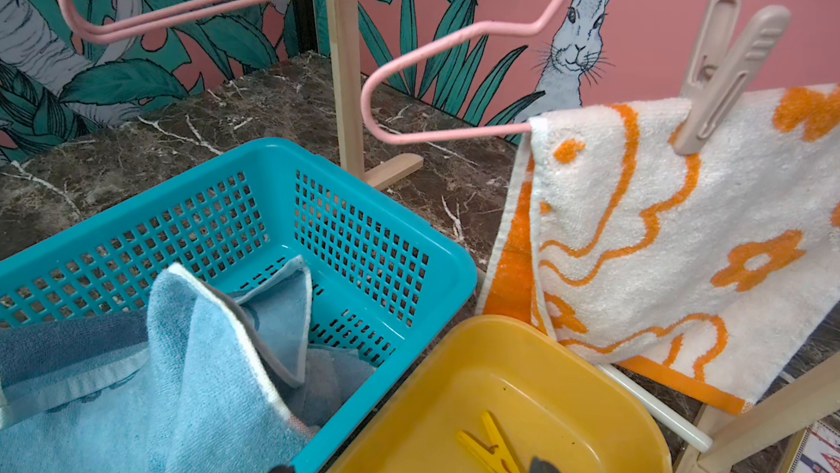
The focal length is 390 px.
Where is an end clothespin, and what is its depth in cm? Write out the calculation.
Location: (723, 69)
Edges: (698, 36), (767, 57)
Size in pixels = √((767 - 698)² + (57 - 36)²) = 72 px
Actual size ≈ 2.9 cm
Depth = focal length × actual size / size in pixels = 390 × 2.9 / 72 = 15.7 cm
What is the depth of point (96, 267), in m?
0.31
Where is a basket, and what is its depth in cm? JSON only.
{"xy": [268, 203], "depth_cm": 40.7}
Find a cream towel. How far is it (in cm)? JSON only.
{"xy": [681, 267], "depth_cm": 23.3}
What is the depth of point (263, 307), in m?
0.37
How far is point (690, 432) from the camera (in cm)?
30.5
